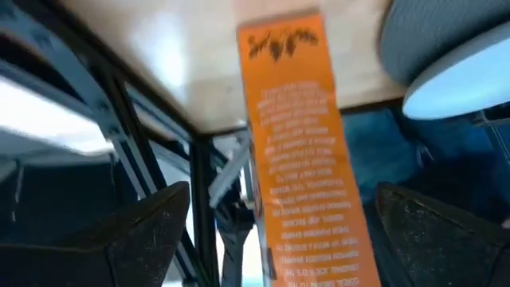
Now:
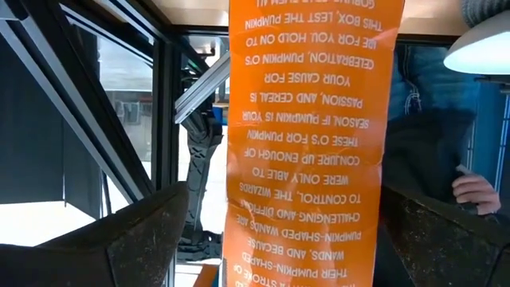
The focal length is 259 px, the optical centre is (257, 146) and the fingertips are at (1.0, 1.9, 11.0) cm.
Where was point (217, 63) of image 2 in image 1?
[235, 153]
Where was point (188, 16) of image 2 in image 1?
[212, 125]
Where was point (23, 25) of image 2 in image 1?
[129, 146]
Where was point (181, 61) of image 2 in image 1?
[210, 159]
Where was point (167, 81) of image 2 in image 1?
[201, 175]
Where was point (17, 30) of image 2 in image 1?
[125, 150]
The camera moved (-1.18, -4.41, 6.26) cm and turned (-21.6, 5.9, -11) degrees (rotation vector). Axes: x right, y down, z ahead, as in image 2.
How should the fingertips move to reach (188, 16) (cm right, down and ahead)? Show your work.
In image 1: (212, 125)
Lens distortion: small, but the shift is too small to rely on once the turn is undone
Estimated depth ≈ 26.3 cm
Right of the camera = (x - centre x) × depth / focal length = (188 - 257) × 26.3 / 259 = -7.0 cm
Down from the camera = (y - centre y) × depth / focal length = (16 - 146) × 26.3 / 259 = -13.2 cm
From the fingertips = (right, down, depth) - fingertips = (-7.0, -13.2, 26.3) - (1.0, 1.9, 11.0) = (-8.0, -15.1, 15.3) cm
Between the fingers? no
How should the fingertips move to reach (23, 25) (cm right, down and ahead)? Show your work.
In image 1: (129, 146)
Lens distortion: small
Without the rotation = (129, 146) rotated by (21.6, -5.9, 11) degrees = (92, 8)
Shift in x = 92 - 23 = 69 px
Pixels from centre = 92 - 257 = -165 px
Depth = (focal length × move right - pixels from centre × move ahead) / shift = (259 × (-1.18) - (-165) × 6.26) / 69 = (-305.62 - (-1032.9)) / 69 = 727.28 / 69 = 10.5 cm
Right of the camera = (x - centre x) × depth / focal length = (23 - 257) × 10.5 / 259 = -9.5 cm
Down from the camera = (y - centre y) × depth / focal length = (25 - 146) × 10.5 / 259 = -4.9 cm
From the fingertips = (right, down, depth) - fingertips = (-9.5, -4.9, 10.5) - (1.0, 1.9, 11.0) = (-10.5, -6.8, -0.5) cm
Between the fingers? no
